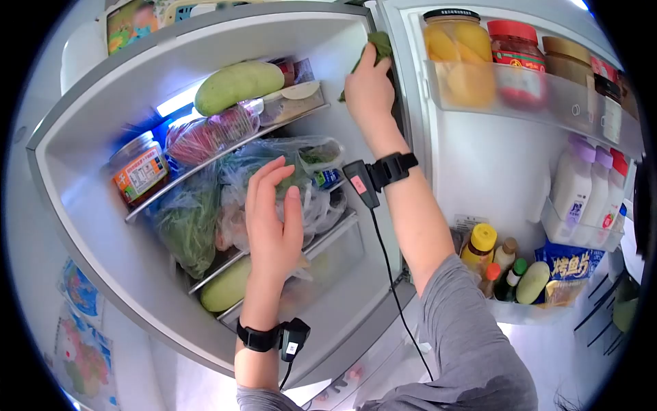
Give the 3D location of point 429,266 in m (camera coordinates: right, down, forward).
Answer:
(0.131, 0.078, 0.240)

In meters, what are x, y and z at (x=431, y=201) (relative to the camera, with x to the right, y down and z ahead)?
(0.135, -0.005, 0.248)

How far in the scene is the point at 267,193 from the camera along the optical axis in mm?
215

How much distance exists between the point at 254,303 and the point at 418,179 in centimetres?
25.4

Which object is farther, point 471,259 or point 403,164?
point 471,259

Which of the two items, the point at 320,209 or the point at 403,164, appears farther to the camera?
the point at 320,209

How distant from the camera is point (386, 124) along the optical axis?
25.8 cm

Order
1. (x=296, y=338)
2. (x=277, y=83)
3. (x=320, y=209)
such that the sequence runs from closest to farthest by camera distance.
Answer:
(x=296, y=338) → (x=277, y=83) → (x=320, y=209)

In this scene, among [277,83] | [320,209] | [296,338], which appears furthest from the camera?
[320,209]

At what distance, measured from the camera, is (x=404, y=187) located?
10.08 inches

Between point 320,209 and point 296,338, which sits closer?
point 296,338

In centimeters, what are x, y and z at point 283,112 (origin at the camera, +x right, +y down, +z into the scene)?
(-7.7, -16.2, 33.4)

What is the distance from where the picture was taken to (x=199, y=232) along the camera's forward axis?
30.6 cm

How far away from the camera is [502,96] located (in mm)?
162

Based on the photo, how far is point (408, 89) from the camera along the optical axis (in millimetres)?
268

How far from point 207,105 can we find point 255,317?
290mm

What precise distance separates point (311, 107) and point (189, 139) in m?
0.235

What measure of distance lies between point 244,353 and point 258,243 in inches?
6.16

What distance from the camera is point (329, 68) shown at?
395 mm

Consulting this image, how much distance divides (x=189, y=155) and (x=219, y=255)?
21.1 centimetres

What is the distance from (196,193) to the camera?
0.320 m

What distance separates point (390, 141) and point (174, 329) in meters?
0.427

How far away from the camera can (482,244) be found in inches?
12.05
